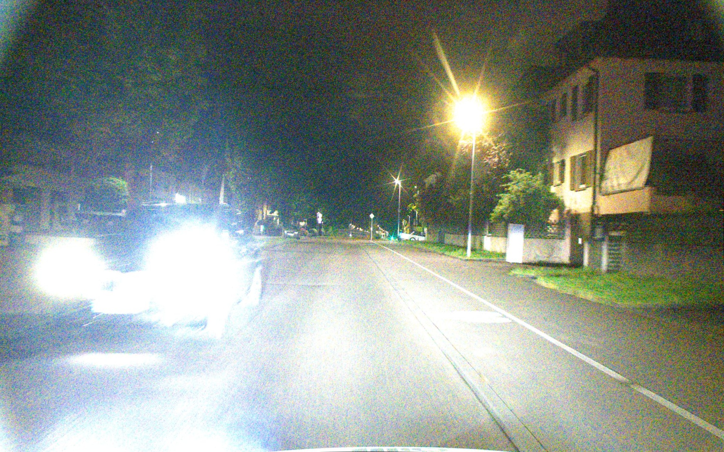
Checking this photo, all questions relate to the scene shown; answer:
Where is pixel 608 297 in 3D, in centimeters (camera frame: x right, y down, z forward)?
(479, 142, 1211)

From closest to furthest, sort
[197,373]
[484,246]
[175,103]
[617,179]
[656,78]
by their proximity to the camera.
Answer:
[197,373] < [175,103] < [617,179] < [656,78] < [484,246]

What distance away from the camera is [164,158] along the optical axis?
47.2 feet

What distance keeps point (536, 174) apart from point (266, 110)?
15001mm

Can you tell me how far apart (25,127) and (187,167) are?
5158cm

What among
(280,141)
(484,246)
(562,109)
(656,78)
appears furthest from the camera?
(280,141)

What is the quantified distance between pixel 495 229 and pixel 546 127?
6.42 metres

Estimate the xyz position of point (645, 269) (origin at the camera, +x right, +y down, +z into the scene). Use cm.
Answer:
(715, 116, 1568)

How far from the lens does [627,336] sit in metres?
8.43

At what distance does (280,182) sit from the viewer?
5379cm

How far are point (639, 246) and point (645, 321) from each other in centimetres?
691

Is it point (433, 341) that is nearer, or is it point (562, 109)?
point (433, 341)

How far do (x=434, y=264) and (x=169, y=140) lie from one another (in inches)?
458

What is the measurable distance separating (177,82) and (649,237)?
1267 centimetres

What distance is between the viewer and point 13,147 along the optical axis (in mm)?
18707

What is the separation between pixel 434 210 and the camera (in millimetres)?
51318

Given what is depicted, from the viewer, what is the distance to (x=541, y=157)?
29.1m

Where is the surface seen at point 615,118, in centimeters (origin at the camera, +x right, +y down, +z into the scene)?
(959, -384, 2359)

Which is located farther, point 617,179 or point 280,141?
point 280,141

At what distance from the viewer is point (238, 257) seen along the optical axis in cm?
885

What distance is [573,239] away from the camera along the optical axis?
85.3 feet

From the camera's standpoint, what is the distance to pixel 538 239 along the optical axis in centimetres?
2661

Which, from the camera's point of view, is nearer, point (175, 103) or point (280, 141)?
point (175, 103)
